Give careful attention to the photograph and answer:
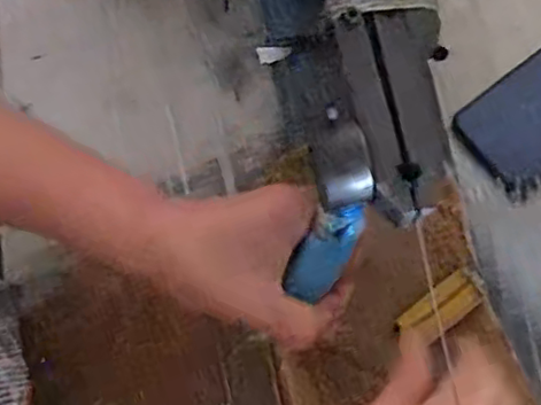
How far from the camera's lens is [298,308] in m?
0.352

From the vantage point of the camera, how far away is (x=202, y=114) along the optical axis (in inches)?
20.43

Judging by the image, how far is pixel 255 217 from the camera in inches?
14.37

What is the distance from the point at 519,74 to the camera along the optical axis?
0.483 m

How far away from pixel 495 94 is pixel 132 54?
26.5cm

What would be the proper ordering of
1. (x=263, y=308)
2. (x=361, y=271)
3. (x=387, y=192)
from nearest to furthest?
(x=387, y=192) < (x=263, y=308) < (x=361, y=271)

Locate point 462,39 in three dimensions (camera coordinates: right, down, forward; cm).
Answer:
(13.5, -11.5, 49.0)

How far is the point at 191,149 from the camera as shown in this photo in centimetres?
51.0

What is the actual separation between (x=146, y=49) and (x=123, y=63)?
0.064ft

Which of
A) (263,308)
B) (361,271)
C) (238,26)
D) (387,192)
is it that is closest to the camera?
(387,192)

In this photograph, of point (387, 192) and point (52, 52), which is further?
point (52, 52)

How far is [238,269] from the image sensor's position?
36.3cm

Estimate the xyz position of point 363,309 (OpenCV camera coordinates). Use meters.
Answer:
(0.053, 0.061, 0.402)

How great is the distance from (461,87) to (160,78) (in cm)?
21.8

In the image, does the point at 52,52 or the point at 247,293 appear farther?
the point at 52,52

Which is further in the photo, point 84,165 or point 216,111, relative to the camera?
point 216,111

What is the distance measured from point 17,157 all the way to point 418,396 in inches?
8.82

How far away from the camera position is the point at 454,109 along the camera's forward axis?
482 mm

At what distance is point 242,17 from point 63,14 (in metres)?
0.134

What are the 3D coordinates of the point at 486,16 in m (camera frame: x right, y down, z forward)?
(0.153, -0.132, 0.493)

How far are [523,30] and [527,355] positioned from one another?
23.5 cm

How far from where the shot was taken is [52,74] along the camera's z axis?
53.2cm

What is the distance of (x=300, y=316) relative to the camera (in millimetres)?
352
